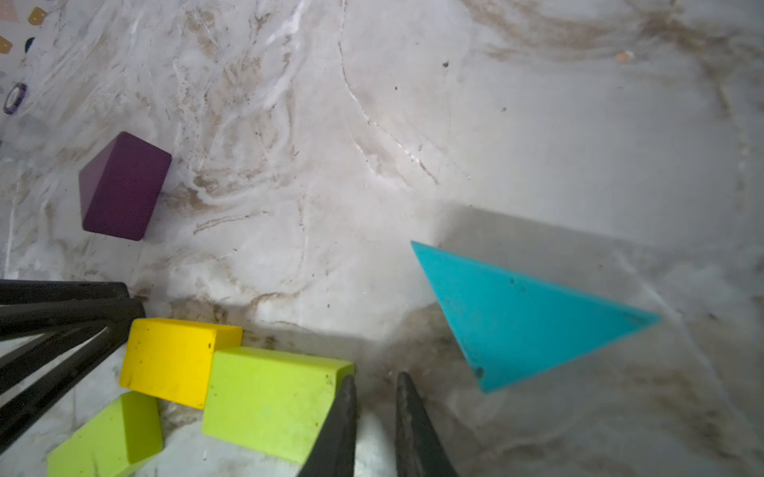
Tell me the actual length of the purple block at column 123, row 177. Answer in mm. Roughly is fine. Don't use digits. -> Fifty-seven millimetres
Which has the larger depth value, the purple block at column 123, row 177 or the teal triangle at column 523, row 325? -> The purple block
